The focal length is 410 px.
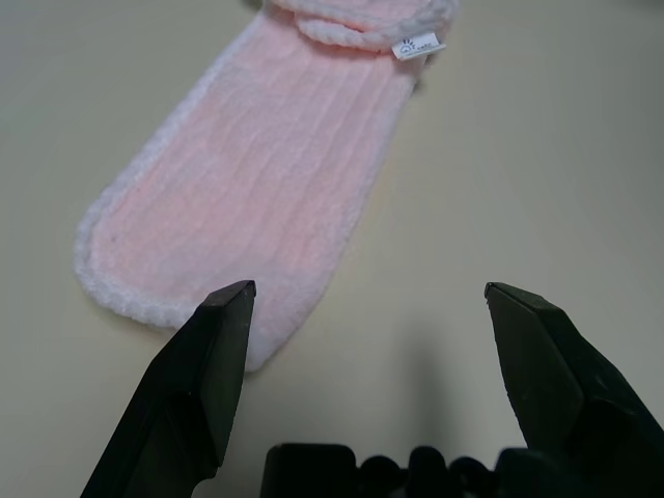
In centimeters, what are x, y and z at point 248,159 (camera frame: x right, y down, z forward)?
(-4.3, -4.9, 21.0)

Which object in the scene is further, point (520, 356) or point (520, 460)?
point (520, 356)

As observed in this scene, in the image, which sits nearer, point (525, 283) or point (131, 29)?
point (525, 283)

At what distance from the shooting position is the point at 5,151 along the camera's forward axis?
22.8cm

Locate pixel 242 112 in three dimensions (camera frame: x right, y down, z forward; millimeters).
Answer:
(-50, -79, 227)

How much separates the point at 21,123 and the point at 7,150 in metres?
0.022

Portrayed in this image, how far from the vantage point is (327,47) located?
0.843ft

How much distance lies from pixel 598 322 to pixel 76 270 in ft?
0.751

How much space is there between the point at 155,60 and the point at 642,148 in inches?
11.92

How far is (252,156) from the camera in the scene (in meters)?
0.212

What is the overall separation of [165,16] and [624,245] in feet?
1.077

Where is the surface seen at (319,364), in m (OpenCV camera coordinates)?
(-0.005, 0.045, 0.168)

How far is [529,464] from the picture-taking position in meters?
0.060

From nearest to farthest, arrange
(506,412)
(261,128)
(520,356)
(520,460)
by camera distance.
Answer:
(520,460) < (520,356) < (506,412) < (261,128)

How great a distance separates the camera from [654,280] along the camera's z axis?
0.609ft

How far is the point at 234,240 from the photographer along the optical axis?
0.609 ft

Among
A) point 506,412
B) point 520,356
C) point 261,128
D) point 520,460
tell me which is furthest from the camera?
point 261,128

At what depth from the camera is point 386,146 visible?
0.225 meters

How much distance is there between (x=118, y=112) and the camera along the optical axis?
243 millimetres

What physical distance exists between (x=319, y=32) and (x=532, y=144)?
0.144 meters

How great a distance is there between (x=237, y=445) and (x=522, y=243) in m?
0.155

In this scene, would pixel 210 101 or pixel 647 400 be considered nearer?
pixel 647 400

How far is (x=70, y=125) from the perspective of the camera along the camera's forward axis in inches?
9.37
